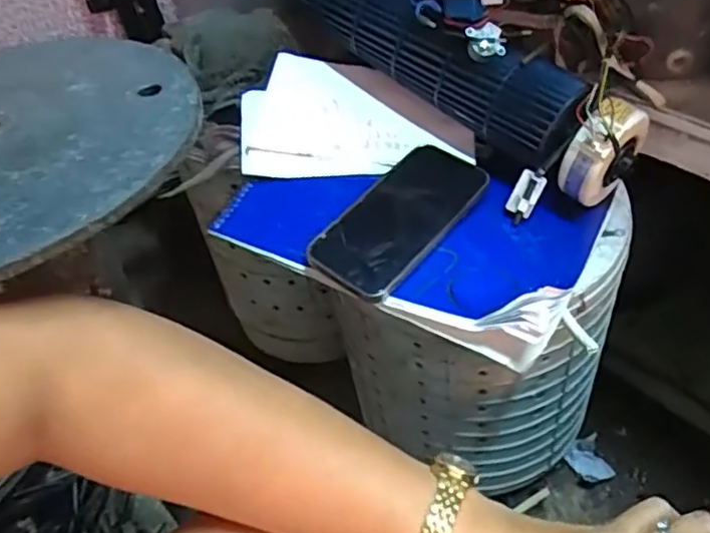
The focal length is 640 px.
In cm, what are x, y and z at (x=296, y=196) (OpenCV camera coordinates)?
(-5.1, -6.3, 57.4)

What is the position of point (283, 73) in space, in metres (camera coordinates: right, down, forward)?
(-0.074, -0.202, 0.662)

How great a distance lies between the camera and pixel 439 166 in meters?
0.569

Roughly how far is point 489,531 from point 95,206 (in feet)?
0.761

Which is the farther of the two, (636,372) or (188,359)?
(636,372)

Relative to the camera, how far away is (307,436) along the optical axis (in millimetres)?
311

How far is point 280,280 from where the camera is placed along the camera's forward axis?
0.770 metres

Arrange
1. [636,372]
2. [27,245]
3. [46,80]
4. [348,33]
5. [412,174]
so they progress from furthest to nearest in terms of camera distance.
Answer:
1. [636,372]
2. [348,33]
3. [412,174]
4. [46,80]
5. [27,245]

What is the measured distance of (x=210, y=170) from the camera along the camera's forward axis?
2.077 ft

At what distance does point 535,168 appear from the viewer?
0.520 meters

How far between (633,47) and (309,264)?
13.38 inches

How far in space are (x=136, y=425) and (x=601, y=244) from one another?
379mm

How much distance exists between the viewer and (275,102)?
638 mm

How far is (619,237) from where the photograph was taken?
52.2 cm

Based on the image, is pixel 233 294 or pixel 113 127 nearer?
pixel 113 127

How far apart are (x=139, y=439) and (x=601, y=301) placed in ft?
1.251

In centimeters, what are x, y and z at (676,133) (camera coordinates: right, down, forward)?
(28.3, -11.7, 53.0)

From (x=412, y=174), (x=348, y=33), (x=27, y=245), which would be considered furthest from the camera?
(x=348, y=33)

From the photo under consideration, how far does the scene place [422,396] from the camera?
0.588 metres

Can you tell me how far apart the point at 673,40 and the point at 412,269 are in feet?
1.039

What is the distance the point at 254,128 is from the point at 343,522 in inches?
15.99

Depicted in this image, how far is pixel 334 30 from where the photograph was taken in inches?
25.87

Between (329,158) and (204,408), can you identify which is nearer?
(204,408)
